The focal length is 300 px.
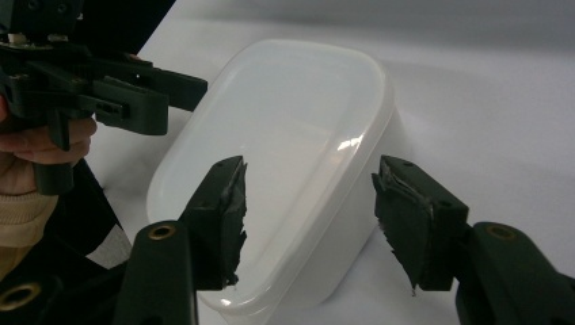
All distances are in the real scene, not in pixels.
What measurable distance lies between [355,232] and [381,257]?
1.8 cm

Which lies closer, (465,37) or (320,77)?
(320,77)

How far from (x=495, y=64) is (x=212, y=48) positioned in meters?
0.278

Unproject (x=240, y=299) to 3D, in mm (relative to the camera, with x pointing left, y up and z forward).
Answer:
(17, -51, 110)

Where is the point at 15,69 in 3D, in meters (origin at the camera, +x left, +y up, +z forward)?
(0.150, 0.052, 0.163)

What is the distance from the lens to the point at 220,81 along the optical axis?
0.175 m

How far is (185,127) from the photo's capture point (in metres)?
0.178

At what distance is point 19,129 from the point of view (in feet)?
0.621

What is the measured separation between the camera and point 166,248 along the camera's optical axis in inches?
2.51

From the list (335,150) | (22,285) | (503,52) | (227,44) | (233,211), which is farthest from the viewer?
(227,44)

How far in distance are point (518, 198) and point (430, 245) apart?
0.086 m

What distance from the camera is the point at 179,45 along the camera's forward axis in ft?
1.269

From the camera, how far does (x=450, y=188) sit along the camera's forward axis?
0.144m

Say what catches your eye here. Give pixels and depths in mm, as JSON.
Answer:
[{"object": "container", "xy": [285, 122], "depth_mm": 133}]

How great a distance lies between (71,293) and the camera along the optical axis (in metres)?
0.057

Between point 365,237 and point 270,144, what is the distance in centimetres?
7.2

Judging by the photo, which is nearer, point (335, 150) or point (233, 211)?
point (233, 211)

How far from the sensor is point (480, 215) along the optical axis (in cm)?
13.3
